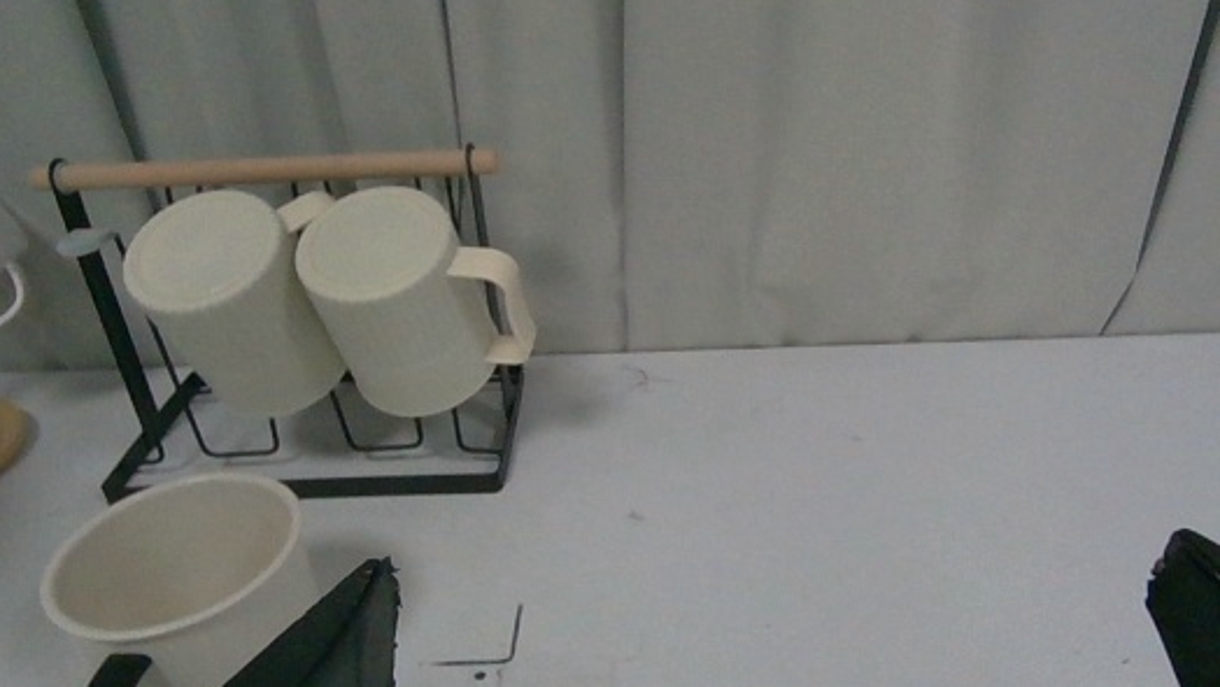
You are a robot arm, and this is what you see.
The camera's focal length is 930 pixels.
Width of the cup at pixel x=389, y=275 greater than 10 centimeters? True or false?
False
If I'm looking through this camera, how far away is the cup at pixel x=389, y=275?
42.3 centimeters
